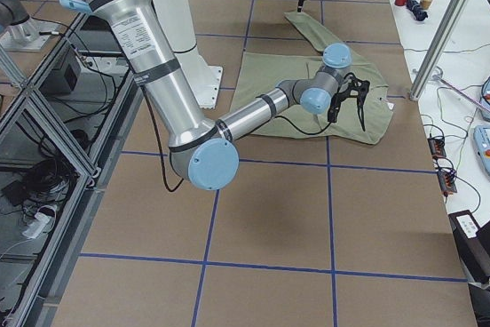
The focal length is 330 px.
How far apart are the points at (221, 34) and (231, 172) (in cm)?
123.2
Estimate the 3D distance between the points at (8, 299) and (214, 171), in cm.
164.4
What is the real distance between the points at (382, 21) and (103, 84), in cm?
196.7
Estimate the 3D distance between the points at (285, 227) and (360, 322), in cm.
35.5
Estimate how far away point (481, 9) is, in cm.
207.2
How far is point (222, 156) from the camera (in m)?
0.704
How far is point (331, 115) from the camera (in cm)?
110.3
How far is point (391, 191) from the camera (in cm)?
117.2
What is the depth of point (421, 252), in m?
1.039
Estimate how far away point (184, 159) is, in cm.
69.4
